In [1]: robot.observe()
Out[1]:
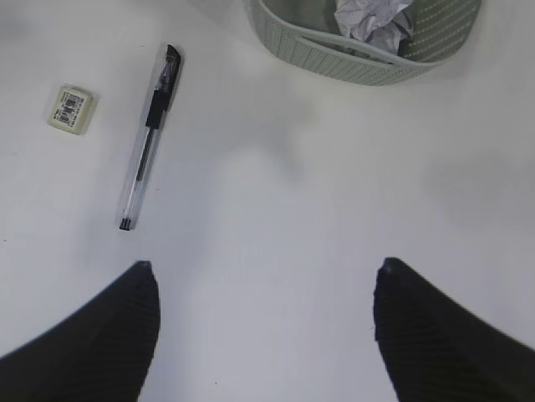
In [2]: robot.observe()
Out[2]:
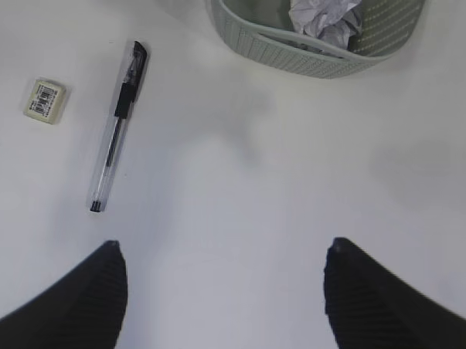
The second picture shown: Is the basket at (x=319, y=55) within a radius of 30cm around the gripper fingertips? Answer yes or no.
yes

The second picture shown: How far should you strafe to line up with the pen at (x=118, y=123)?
left by 9cm

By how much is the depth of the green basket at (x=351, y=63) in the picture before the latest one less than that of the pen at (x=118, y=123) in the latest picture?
5cm

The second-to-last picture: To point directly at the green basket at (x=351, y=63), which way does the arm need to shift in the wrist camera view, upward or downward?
up

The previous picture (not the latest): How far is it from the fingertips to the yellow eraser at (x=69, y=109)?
around 26cm

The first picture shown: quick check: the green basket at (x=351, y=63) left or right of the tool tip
right

